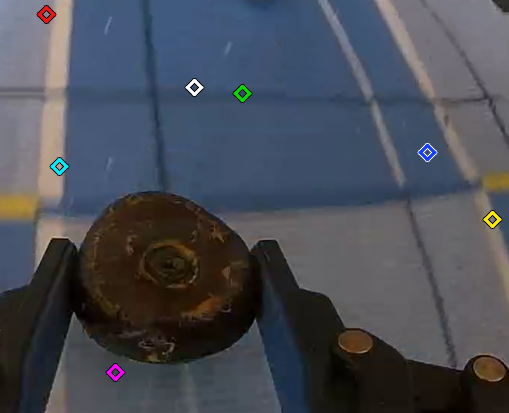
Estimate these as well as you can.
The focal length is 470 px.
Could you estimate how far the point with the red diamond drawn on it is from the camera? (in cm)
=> 17.4 centimeters
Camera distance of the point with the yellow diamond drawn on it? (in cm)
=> 18.9 centimeters
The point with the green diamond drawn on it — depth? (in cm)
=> 18.3 centimeters
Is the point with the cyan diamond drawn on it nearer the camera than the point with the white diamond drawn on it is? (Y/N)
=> Y
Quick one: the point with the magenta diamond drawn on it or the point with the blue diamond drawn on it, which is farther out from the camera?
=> the point with the blue diamond drawn on it
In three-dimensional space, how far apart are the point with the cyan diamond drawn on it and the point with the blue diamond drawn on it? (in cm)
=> 15.2 centimeters
